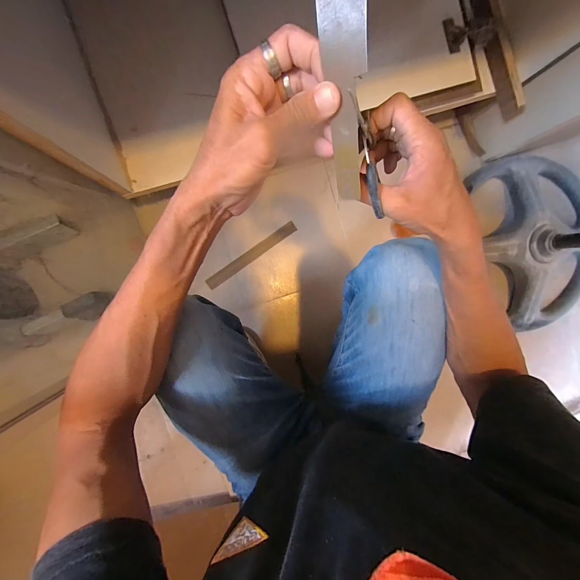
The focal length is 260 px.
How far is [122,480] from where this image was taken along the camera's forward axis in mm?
219

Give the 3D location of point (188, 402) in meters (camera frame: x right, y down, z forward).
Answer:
(-0.118, 0.131, 0.304)

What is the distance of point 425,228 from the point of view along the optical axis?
237 millimetres

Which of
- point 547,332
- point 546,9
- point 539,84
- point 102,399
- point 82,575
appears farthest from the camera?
point 547,332

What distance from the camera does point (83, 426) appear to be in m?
0.230

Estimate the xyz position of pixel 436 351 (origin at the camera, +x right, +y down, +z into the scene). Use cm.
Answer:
(18.2, 7.6, 32.6)

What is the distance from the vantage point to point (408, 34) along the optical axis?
0.502 meters

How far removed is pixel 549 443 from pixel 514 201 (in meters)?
0.711

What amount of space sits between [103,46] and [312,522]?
2.527 ft

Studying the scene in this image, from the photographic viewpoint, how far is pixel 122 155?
19.28 inches

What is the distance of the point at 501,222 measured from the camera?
72.5 cm

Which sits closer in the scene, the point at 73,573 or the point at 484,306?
the point at 73,573

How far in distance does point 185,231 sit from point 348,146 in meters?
0.138

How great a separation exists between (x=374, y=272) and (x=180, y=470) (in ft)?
2.491

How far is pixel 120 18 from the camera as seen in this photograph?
1.576 ft

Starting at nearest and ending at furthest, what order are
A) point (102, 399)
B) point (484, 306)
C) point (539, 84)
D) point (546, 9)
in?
1. point (102, 399)
2. point (484, 306)
3. point (546, 9)
4. point (539, 84)

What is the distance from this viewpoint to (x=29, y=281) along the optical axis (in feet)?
2.012

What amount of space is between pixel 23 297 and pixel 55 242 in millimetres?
139

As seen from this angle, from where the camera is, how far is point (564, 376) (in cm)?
82.9

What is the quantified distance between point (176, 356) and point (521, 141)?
34.30 inches

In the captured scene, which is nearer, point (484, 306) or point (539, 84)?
point (484, 306)

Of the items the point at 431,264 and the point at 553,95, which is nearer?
the point at 431,264

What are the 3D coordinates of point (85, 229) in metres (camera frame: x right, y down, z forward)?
(-0.503, -0.150, 0.645)
